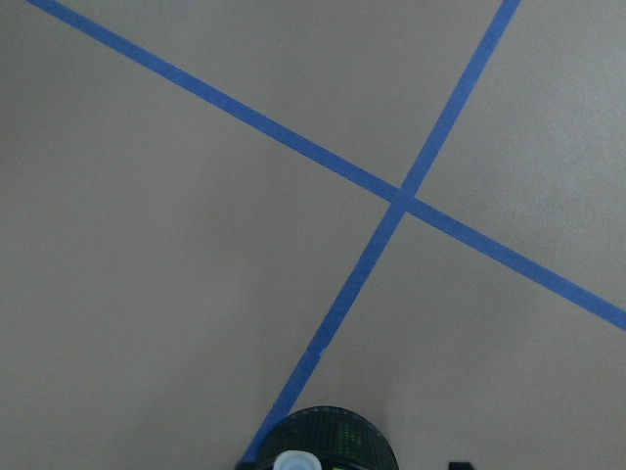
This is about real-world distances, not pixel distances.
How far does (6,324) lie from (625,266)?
0.373m

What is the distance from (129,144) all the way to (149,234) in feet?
0.202

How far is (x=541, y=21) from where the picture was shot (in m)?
0.287

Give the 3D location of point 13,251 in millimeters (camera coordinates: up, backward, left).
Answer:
(-11, -287, 191)

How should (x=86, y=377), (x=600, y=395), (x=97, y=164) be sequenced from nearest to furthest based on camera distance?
(x=600, y=395), (x=86, y=377), (x=97, y=164)

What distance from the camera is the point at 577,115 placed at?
275mm

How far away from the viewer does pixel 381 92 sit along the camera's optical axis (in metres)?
0.286

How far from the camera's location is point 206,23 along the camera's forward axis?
302 millimetres

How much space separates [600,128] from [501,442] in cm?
19.4

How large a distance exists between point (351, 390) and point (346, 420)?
0.017 meters

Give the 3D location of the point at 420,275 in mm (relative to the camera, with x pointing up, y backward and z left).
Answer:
(-25, -266, -63)

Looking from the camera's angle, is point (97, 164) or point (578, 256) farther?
point (97, 164)

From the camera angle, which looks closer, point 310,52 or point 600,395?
point 600,395

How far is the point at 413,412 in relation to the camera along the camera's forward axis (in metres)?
0.254

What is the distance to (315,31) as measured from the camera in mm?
296

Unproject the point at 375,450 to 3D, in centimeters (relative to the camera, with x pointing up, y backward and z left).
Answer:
(-11.3, -23.4, -3.2)

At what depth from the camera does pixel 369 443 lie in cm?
23.8

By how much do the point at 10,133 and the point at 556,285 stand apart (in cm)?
35.7

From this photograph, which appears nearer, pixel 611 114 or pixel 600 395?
pixel 600 395

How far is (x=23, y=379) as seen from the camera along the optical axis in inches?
10.76

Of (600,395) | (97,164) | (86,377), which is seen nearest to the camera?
(600,395)

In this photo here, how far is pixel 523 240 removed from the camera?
0.265 meters

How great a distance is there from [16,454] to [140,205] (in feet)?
0.542
